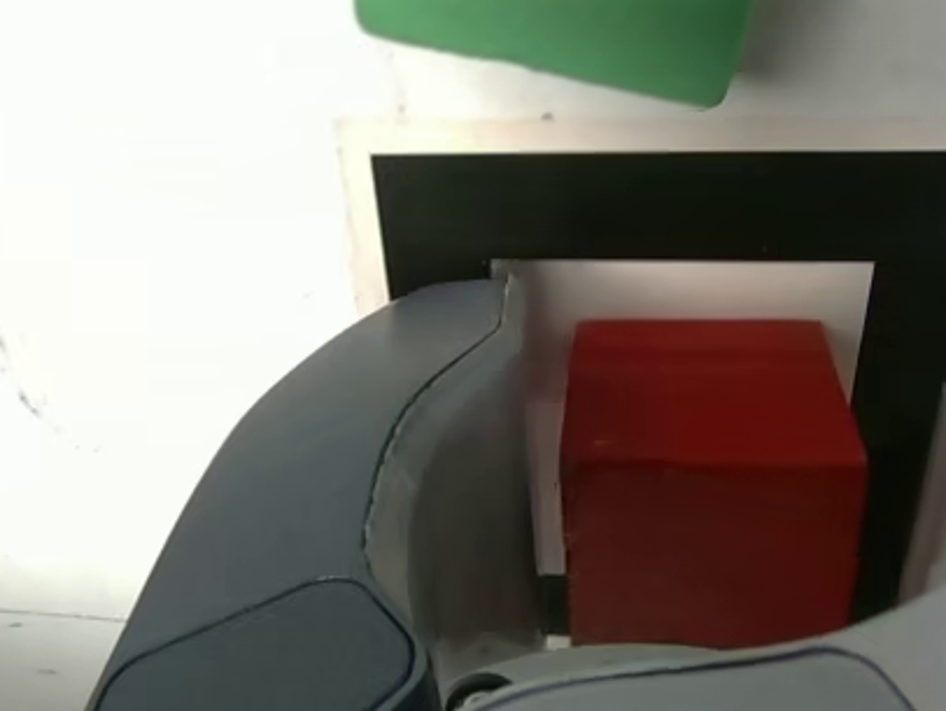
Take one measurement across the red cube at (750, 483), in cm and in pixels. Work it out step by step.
Physical size ≈ 4.0 cm
Opposite edges: (562, 483), (865, 483)
Apparent size = 865 - 562 = 303 px
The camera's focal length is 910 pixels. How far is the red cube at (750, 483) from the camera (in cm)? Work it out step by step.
Depth = focal length × physical size / apparent size = 910 × 4.0 / 303 = 12.0 cm
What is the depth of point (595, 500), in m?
0.124
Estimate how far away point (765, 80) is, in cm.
13.1
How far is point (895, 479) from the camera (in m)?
0.164
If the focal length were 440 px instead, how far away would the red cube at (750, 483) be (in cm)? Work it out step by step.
Depth = focal length × physical size / apparent size = 440 × 4.0 / 303 = 5.8 cm
